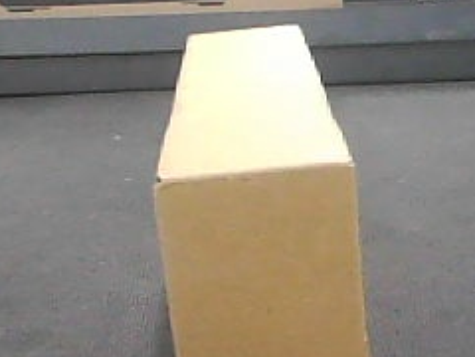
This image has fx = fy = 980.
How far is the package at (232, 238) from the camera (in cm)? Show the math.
Physical span ≈ 5.5 cm
Endpoints: (161, 248), (359, 223)
Span in the image = √((359 - 161)² + (248 - 223)²) = 200 px
Distance = focal length × physical span / span in the image = 980 × 5.5 / 200 = 26.9 cm
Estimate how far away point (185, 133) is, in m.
0.294
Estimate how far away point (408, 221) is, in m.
0.631
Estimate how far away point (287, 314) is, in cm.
28.1
